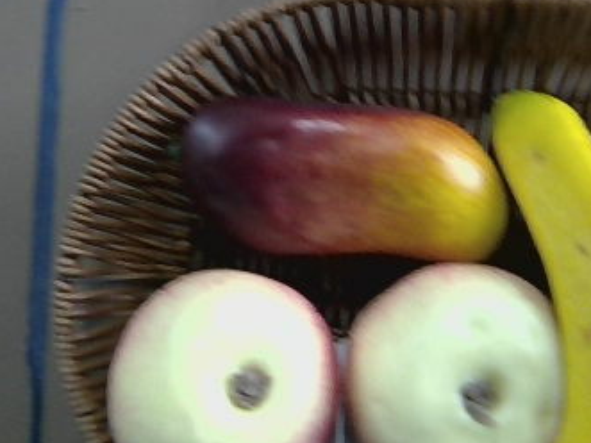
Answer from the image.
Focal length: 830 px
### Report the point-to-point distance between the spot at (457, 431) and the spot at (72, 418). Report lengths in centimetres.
~17.6 centimetres

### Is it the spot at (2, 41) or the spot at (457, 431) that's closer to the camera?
the spot at (457, 431)

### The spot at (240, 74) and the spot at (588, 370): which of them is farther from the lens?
the spot at (240, 74)

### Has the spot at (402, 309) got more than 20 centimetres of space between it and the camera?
yes

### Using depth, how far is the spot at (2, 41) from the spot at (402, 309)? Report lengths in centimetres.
~22.1 centimetres

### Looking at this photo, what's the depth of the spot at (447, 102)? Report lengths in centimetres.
~32.6 centimetres

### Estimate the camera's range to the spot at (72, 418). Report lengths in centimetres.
~36.0 centimetres

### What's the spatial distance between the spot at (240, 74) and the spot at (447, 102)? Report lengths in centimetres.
~8.2 centimetres

